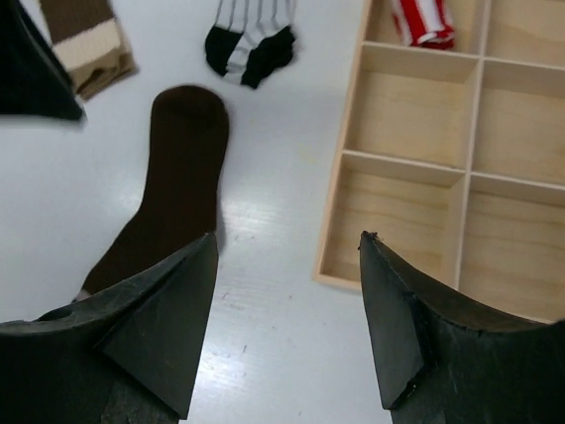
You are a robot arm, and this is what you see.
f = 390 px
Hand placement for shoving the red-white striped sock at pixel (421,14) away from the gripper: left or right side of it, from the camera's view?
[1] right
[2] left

[2] left

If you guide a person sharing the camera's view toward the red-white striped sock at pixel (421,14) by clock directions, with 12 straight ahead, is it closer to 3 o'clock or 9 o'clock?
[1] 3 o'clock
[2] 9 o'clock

[1] 3 o'clock

